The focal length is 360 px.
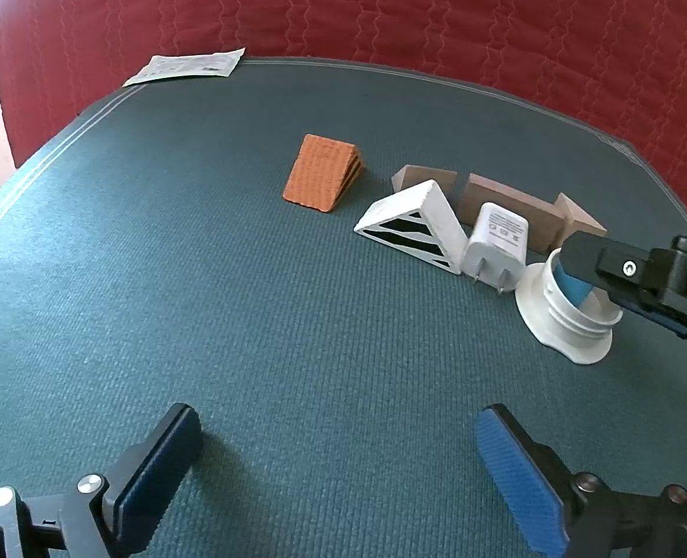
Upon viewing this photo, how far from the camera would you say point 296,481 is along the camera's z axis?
0.103 meters

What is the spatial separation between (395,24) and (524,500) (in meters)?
0.552

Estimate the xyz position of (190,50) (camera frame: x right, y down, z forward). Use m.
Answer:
(-0.228, -0.350, 0.433)

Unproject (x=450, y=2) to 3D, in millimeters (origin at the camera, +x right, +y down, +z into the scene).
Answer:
(153, -403, 393)

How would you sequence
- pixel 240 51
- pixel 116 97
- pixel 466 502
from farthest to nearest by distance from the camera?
pixel 240 51 → pixel 116 97 → pixel 466 502

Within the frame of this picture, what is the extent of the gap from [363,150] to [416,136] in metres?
0.062

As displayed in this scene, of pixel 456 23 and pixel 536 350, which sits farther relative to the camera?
pixel 456 23

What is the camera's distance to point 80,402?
0.107 meters

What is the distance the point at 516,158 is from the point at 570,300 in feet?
0.615

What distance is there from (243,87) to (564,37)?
49.3cm

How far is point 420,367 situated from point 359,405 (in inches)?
1.17

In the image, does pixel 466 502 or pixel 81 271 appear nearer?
pixel 466 502

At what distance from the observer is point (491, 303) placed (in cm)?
16.5

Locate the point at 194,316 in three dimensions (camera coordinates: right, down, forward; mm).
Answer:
(-62, 15, 142)

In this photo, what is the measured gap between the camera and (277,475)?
103 mm

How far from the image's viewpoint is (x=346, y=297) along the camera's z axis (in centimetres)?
15.8

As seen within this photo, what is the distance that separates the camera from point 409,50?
1.478ft

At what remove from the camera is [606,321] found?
13.7cm

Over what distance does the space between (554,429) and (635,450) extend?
54mm

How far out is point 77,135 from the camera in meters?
0.261

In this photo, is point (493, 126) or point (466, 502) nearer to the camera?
point (466, 502)

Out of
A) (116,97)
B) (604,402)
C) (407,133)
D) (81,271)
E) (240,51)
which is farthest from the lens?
(240,51)

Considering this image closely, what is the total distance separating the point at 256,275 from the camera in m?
0.161
